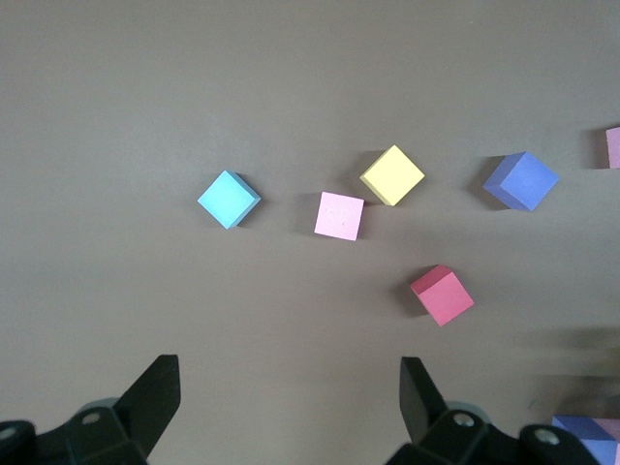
<question>Shifting my gaze from the red-pink block @ (x=440, y=291) to the pink block @ (x=339, y=217) in this shot, do my eyes move right or left?
1. right
2. left</question>
<answer>2. left</answer>
<question>If only the right half of the picture were blacked out, would the red-pink block @ (x=440, y=291) be mostly blacked out too?
1. yes
2. no</question>
<answer>1. yes</answer>
<question>Shifting the gripper to the camera's left: is that moving closer to the pink block @ (x=339, y=217)?
1. yes
2. no</question>
<answer>2. no</answer>
